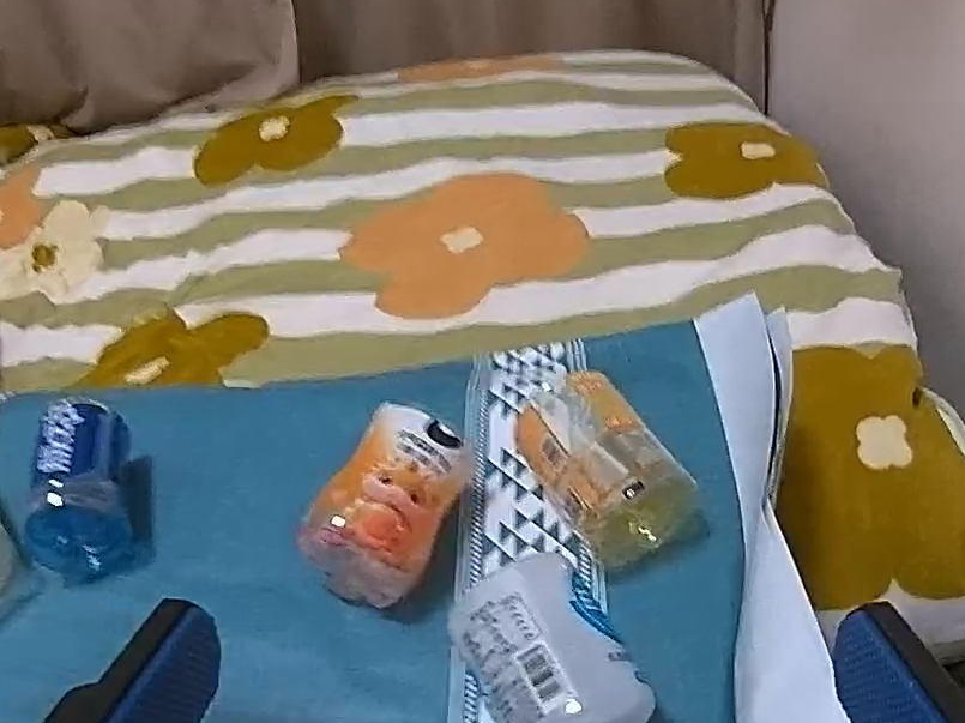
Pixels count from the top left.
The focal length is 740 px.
Which direction should the amber cup located at (609, 473) be nudged, right or left, to bring it sideways toward the blue cup located at (78, 484) in the picture?

left

If you pull the blue cup located at (78, 484) toward the centre of the photo, on which side of it are you, right or left?

right

If you widened the canvas to add room next to the orange cup located at (381, 502) on the side away from the amber cup located at (609, 473), which edge would you extend, left or right?

left

